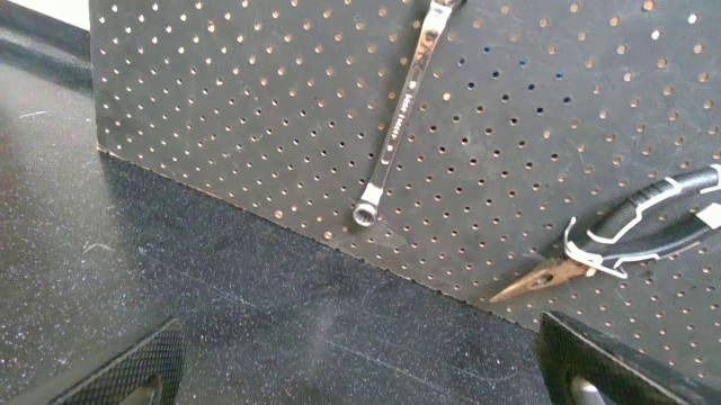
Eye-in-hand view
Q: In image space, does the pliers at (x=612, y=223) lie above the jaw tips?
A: Yes.
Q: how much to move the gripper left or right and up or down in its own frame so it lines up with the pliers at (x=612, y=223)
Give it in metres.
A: To line the gripper up with the pliers at (x=612, y=223) in its own frame, it should move 0.167 metres to the right and 0.048 metres down.
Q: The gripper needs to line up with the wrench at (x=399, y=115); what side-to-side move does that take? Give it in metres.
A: The TCP must translate sideways to align with the wrench at (x=399, y=115), by 0.021 metres to the right.
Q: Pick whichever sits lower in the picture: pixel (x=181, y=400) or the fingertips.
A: Pixel (x=181, y=400) is lower in the picture.
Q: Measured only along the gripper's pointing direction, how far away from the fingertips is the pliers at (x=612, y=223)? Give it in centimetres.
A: To be level with the pliers at (x=612, y=223), the gripper must still advance 15.5 centimetres.
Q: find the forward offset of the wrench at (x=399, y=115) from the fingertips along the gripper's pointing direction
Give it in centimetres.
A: To be level with the wrench at (x=399, y=115), the gripper must still advance 19.8 centimetres.
